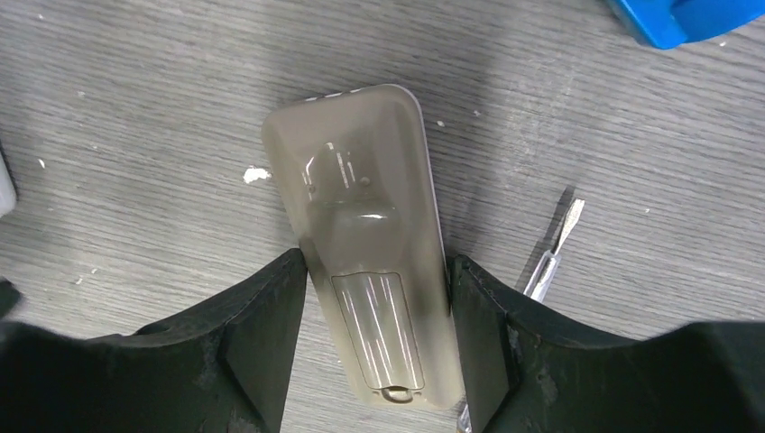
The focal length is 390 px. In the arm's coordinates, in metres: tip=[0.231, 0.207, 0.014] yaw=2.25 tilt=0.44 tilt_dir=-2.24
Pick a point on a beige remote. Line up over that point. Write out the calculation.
Beige remote: pixel (370, 225)
Spot straight below the gripper: (376, 261)
Error right in the image ≈ 0.000 m
Error up in the image ≈ 0.024 m
Image right, in the arm's axes = (cos(yaw), sin(yaw)) = (cos(2.25), sin(2.25)) = (-0.628, 0.778)
Image up, in the arm's axes = (-sin(yaw), cos(yaw)) = (-0.778, -0.628)
Move = error right × image right + error up × image up = 0.000 × (-0.628, 0.778) + 0.024 × (-0.778, -0.628) = (-0.019, -0.015) m
Goal = tip + move = (0.231, 0.207) + (-0.019, -0.015) = (0.212, 0.192) m
Length of the move = √((-0.019)² + (-0.015)²) = 0.024 m
Lined up before the move (within 0.02 m)? 0.024 ≥ 0.02, so no
